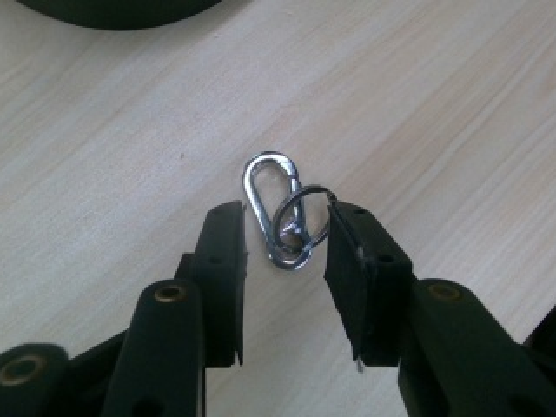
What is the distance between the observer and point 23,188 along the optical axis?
138 mm

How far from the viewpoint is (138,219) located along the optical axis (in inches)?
5.76

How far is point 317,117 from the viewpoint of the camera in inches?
6.48

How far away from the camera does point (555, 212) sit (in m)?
0.18

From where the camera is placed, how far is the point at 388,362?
83 mm

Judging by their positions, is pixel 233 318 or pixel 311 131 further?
pixel 311 131

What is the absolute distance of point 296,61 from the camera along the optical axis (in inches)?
6.47

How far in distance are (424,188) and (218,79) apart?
10.2 cm

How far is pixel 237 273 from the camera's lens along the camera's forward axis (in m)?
0.08

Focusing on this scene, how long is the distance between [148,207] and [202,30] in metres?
0.08

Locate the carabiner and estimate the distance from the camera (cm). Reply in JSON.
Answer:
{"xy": [271, 209], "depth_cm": 15.8}

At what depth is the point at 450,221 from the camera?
0.570ft

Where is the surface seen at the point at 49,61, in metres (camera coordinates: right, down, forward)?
(-0.091, -0.058, 0.143)

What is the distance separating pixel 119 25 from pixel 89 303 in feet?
0.36

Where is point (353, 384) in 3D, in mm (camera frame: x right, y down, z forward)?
(31, 73, 159)

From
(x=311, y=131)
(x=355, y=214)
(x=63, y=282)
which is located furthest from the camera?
(x=311, y=131)

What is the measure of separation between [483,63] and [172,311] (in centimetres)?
18.6
